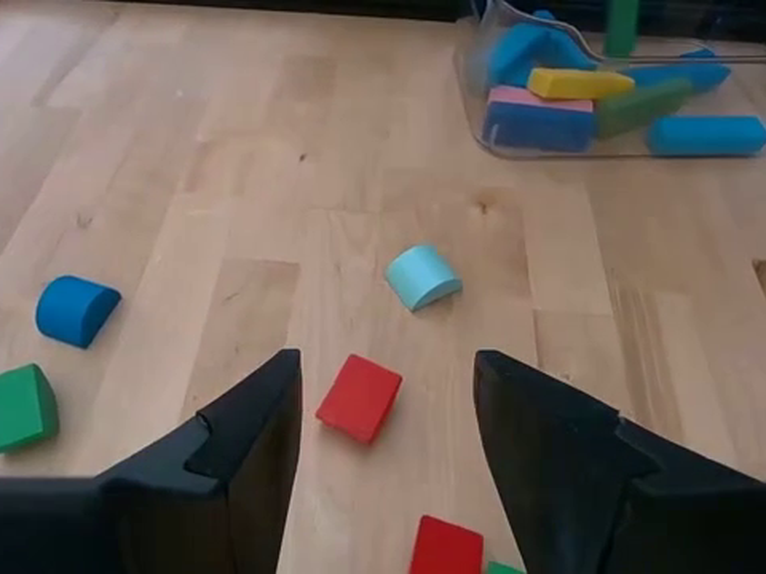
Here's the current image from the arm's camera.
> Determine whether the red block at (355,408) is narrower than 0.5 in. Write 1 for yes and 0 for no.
0
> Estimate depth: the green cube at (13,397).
Approximately 9.8 in.
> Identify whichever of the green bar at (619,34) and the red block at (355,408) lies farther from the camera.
The green bar.
